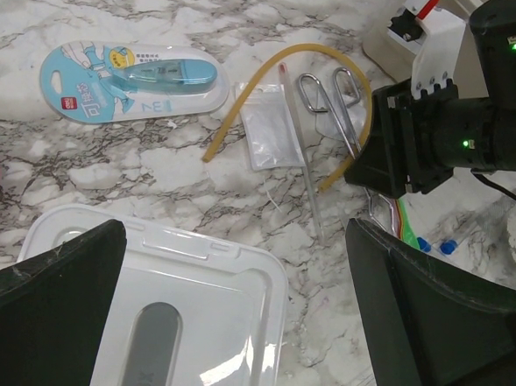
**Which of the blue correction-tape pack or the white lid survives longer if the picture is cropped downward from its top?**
the white lid

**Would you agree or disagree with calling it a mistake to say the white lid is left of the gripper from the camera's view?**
disagree

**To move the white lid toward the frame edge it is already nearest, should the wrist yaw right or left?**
right

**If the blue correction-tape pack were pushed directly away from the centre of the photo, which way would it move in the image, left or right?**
left

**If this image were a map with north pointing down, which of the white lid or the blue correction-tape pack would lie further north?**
the white lid

